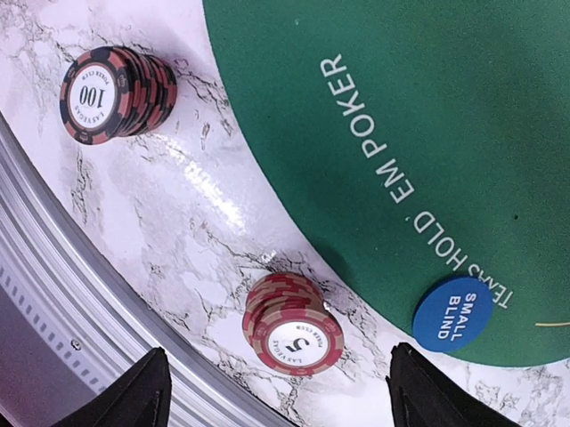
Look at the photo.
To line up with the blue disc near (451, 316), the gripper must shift right.
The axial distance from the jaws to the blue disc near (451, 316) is 3.9 centimeters.
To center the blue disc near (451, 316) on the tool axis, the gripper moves 9.2 centimeters right and 2.3 centimeters down.
